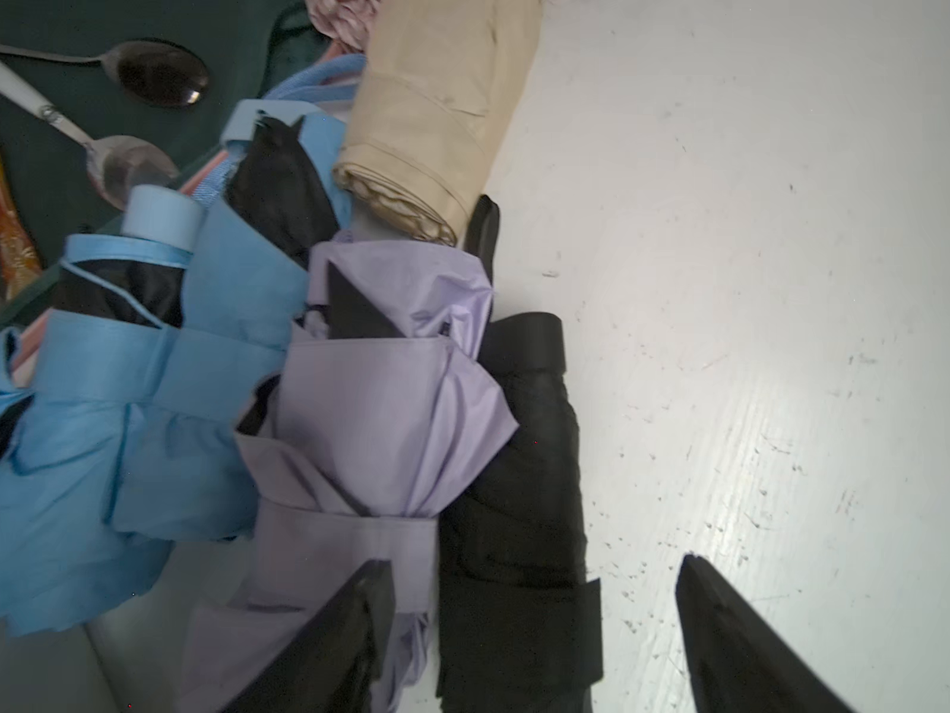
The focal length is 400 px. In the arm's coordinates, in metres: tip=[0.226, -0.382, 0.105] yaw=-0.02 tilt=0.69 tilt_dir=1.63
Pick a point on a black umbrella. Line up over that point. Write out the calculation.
Black umbrella: at (515, 494)
Where the gripper would land: (544, 533)
Offset right in the image ≈ -0.010 m
Offset up in the image ≈ 0.012 m
Image right, in the arm's axes = (cos(yaw), sin(yaw)) = (cos(-0.02), sin(-0.02)) = (1.000, -0.020)
Image up, in the arm's axes = (-sin(yaw), cos(yaw)) = (0.020, 1.000)
Move = offset right × image right + offset up × image up = -0.010 × (1.000, -0.020) + 0.012 × (0.020, 1.000) = (-0.010, 0.012) m
Goal = tip + move = (0.226, -0.382) + (-0.010, 0.012) = (0.216, -0.370) m
Length of the move = √((-0.010)² + 0.012²) = 0.016 m
Lined up already (within 0.02 m)? 0.016 < 0.02, so yes
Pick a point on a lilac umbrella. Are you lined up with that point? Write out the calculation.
Lilac umbrella: at (379, 394)
Where the gripper would land: (544, 533)
Offset right in the image ≈ -0.056 m
Offset up in the image ≈ 0.044 m
Image right, in the arm's axes = (cos(yaw), sin(yaw)) = (cos(-0.02), sin(-0.02)) = (1.000, -0.020)
Image up, in the arm's axes = (-sin(yaw), cos(yaw)) = (0.020, 1.000)
Move = offset right × image right + offset up × image up = -0.056 × (1.000, -0.020) + 0.044 × (0.020, 1.000) = (-0.055, 0.045) m
Goal = tip + move = (0.226, -0.382) + (-0.055, 0.045) = (0.171, -0.337) m
Length of the move = √((-0.055)² + 0.045²) = 0.071 m
Lined up (within 0.02 m)? 0.071 ≥ 0.02, so no
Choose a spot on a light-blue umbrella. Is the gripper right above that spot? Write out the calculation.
Light-blue umbrella: at (94, 431)
Where the gripper would land: (544, 533)
Offset right in the image ≈ -0.175 m
Offset up in the image ≈ 0.034 m
Image right, in the arm's axes = (cos(yaw), sin(yaw)) = (cos(-0.02), sin(-0.02)) = (1.000, -0.020)
Image up, in the arm's axes = (-sin(yaw), cos(yaw)) = (0.020, 1.000)
Move = offset right × image right + offset up × image up = -0.175 × (1.000, -0.020) + 0.034 × (0.020, 1.000) = (-0.174, 0.038) m
Goal = tip + move = (0.226, -0.382) + (-0.174, 0.038) = (0.052, -0.344) m
Length of the move = √((-0.174)² + 0.038²) = 0.178 m
Lined up (within 0.02 m)? 0.178 ≥ 0.02, so no
